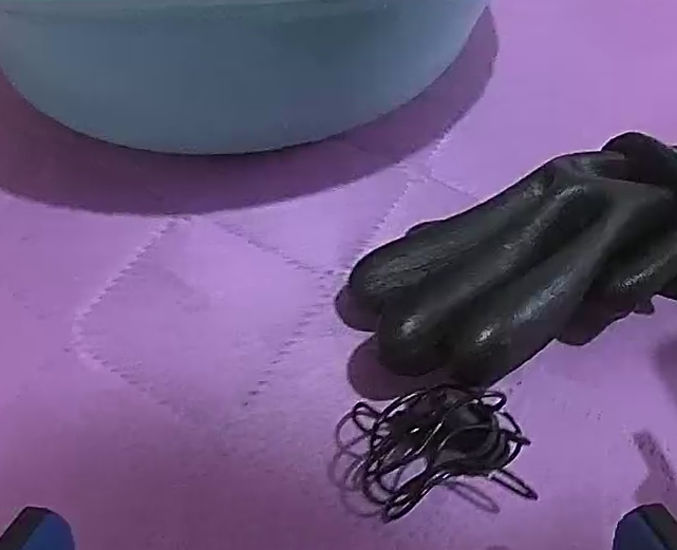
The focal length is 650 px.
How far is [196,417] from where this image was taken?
170 mm

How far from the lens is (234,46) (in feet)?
0.527

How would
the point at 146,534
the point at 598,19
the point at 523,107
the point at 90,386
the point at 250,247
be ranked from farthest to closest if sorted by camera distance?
1. the point at 598,19
2. the point at 523,107
3. the point at 250,247
4. the point at 90,386
5. the point at 146,534

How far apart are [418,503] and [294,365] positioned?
0.052 m

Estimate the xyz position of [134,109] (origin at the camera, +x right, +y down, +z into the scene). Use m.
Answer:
(-0.063, -0.052, 0.190)

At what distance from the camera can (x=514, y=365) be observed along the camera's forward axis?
155 millimetres

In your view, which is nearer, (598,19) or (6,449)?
(6,449)

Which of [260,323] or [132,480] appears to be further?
[260,323]

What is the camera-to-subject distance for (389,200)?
223mm

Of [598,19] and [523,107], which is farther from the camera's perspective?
[598,19]

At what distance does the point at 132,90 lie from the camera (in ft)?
0.588

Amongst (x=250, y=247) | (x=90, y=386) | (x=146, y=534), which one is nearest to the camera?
(x=146, y=534)

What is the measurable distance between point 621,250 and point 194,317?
125mm

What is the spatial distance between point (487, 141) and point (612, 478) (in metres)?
0.136

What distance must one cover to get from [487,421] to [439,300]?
0.108 feet

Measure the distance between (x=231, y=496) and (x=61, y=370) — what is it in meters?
0.063

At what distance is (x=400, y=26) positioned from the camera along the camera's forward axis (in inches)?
6.96

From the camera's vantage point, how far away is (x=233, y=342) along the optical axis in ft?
0.607

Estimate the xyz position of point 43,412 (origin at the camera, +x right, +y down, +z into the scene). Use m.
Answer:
(-0.083, 0.037, 0.166)

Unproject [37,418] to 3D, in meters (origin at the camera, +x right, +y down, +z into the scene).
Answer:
(-0.084, 0.039, 0.164)

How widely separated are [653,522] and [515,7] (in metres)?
0.283

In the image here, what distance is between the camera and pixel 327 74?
0.607ft

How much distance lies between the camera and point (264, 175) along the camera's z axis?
0.225 m
